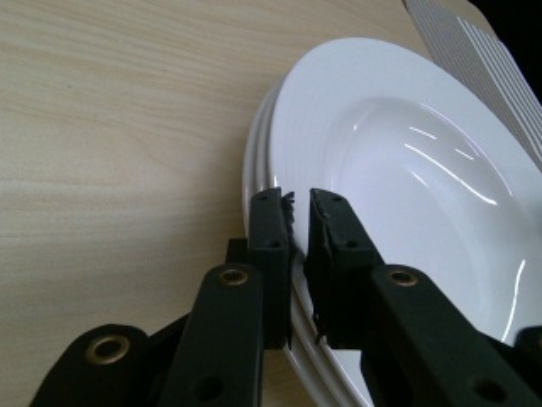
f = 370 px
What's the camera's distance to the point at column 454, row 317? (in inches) 2.3 in
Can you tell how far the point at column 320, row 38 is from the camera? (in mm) 282 mm
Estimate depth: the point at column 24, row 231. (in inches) 4.6 in
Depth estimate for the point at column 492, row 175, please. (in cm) 22.4 cm
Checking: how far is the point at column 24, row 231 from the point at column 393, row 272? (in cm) 11.3 cm
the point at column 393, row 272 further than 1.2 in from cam Yes
